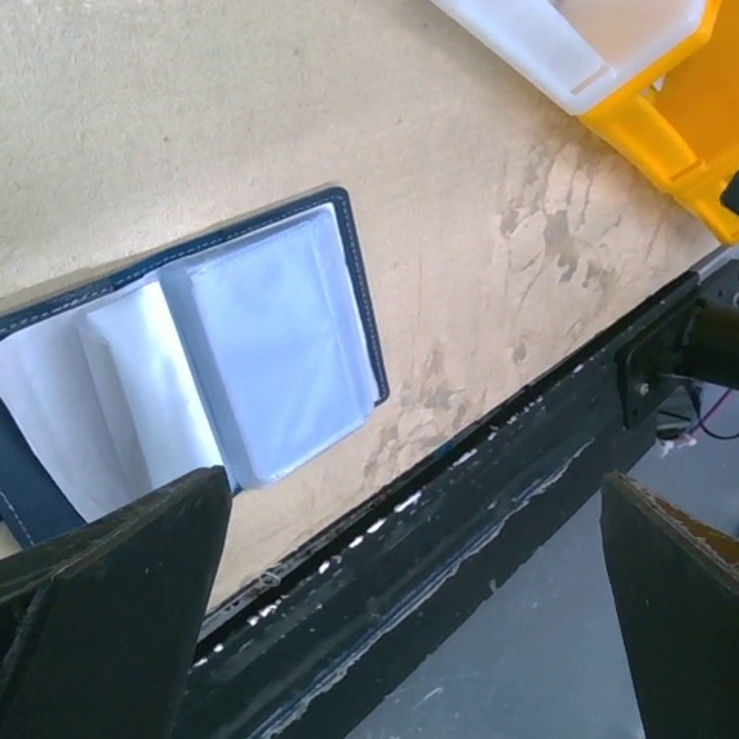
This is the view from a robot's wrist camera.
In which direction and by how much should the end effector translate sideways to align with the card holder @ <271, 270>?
About 5.7 centimetres left, I think.

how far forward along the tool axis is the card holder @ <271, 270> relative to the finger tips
Approximately 11.4 centimetres.

